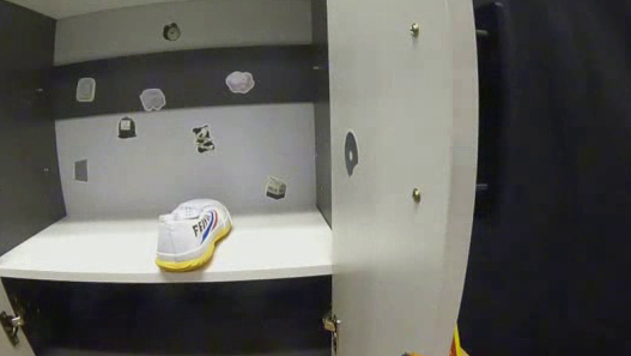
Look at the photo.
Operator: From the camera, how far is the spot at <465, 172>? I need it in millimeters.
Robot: 167 mm
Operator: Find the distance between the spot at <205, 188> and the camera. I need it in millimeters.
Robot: 677 mm
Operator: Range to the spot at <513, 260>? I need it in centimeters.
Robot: 98.1 cm
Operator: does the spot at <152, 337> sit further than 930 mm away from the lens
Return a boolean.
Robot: False
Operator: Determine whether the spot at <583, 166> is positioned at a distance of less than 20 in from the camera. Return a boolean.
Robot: False
